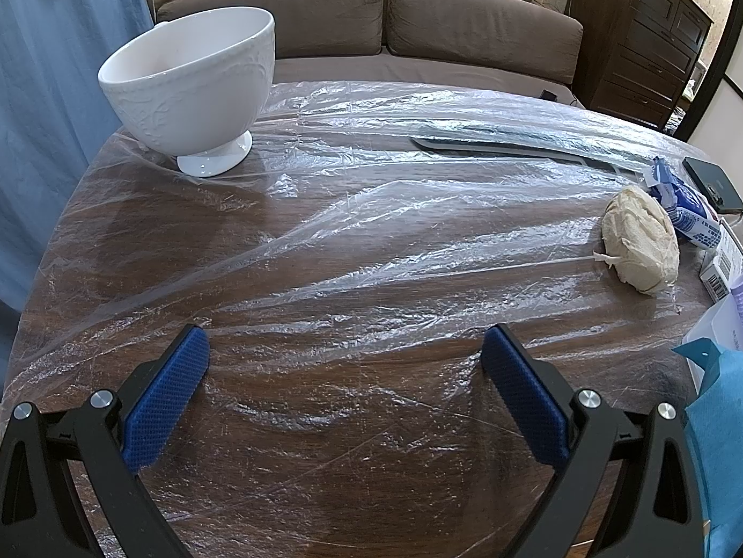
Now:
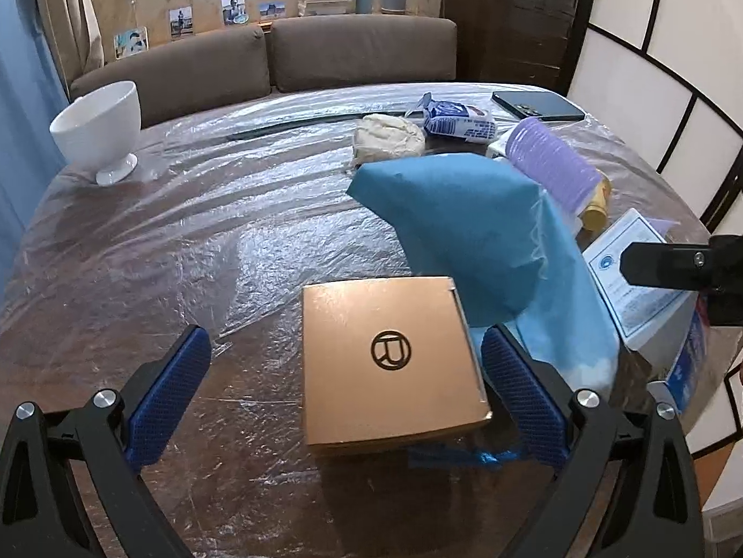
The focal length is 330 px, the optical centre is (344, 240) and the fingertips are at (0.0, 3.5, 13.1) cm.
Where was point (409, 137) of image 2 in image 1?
[671, 243]
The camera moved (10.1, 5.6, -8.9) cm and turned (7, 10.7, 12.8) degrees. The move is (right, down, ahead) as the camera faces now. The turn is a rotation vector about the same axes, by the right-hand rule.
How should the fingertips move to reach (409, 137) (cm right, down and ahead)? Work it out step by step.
In image 1: (671, 243)
Lens distortion: too large to triangulate
Estimated depth ≈ 23.8 cm
Right of the camera ≈ 4.9 cm
Down from the camera ≈ -7.8 cm
From the fingertips = (right, down, depth) - fingertips = (4.9, -7.8, 23.8) - (0.0, 3.5, 13.1) = (4.9, -11.3, 10.7) cm
Would closing now pinch that exact spot? no
